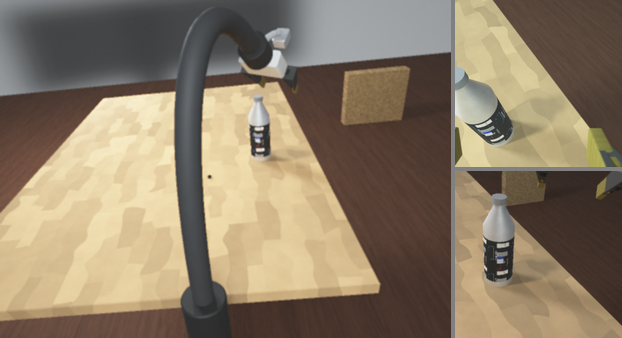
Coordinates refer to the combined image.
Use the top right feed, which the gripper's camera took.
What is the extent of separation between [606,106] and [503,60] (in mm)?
1055

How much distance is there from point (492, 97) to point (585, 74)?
1350 millimetres

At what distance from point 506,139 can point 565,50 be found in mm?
1461

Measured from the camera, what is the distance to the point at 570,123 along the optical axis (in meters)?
0.417

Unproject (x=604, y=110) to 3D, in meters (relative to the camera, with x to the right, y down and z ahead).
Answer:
(0.487, 0.201, 1.359)

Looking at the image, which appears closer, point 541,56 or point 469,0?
point 469,0

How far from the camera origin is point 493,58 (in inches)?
22.16

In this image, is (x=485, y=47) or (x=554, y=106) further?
(x=485, y=47)

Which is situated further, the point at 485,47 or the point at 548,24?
the point at 548,24

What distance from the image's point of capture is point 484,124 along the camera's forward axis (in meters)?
0.314

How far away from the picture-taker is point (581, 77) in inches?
61.12

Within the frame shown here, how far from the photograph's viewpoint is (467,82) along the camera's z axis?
0.263 metres

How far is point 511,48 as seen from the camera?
0.579 meters

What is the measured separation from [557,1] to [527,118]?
209.6 cm

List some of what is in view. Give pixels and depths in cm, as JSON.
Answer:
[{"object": "bottle", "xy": [479, 107], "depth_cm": 28.5}]

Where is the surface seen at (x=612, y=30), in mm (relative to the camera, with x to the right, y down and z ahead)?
(744, -531, 1830)

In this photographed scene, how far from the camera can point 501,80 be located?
0.512m

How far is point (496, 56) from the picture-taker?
1.861 ft
